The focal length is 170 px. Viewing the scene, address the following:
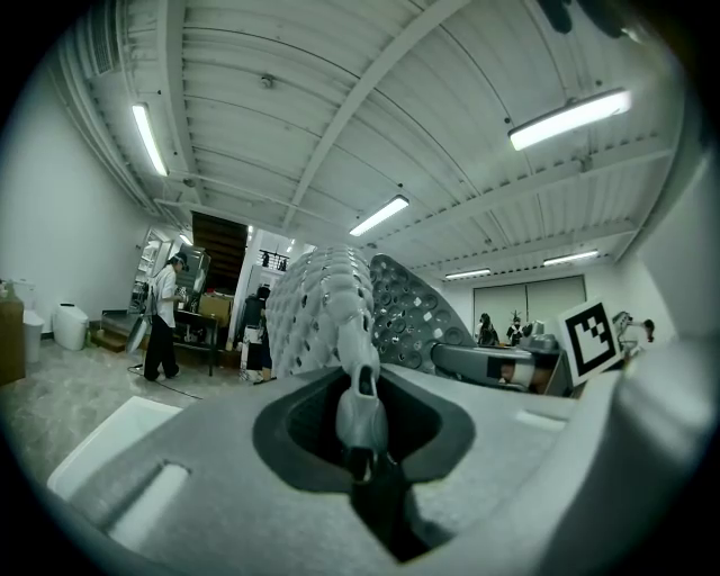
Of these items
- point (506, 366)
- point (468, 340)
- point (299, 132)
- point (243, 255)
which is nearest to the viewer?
point (506, 366)

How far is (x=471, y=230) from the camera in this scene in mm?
2599

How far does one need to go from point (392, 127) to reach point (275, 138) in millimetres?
1229

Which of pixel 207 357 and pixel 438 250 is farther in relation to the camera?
pixel 438 250

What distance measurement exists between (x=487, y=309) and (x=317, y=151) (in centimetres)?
516.7

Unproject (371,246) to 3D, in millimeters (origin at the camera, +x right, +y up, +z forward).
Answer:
(226, 688, 3123)

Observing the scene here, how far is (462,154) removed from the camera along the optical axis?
1345mm

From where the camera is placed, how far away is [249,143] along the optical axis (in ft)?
4.61

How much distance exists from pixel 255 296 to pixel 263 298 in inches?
6.56

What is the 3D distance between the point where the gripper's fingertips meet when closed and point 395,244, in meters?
3.27

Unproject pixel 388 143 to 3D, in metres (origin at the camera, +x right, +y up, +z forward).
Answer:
(0.292, 1.416, 1.417)

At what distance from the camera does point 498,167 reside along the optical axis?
4.364ft

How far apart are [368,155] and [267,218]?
2251mm

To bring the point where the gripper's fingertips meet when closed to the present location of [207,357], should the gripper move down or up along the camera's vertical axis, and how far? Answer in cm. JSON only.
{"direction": "down", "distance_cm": 106.7}

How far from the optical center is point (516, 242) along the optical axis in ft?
8.51

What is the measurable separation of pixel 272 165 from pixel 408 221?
2.20 metres

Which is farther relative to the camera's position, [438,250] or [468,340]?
[438,250]

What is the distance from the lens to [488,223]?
2318 mm

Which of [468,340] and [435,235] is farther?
[435,235]

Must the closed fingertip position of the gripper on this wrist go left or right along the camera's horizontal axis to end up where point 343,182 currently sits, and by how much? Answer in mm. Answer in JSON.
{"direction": "left", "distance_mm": 219}

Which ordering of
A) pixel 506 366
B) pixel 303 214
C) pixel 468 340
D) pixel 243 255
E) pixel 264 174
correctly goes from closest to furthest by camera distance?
pixel 506 366, pixel 468 340, pixel 264 174, pixel 303 214, pixel 243 255

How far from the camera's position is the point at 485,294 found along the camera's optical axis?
4097 mm

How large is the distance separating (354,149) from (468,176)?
1.33 m

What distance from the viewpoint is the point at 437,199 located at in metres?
2.10

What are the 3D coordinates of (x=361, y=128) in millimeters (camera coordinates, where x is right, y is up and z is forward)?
(19, 1477, 1288)

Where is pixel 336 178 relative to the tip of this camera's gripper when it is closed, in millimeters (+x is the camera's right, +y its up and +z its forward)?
(-300, 1413, 1868)

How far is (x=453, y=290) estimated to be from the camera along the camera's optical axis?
15.405 ft
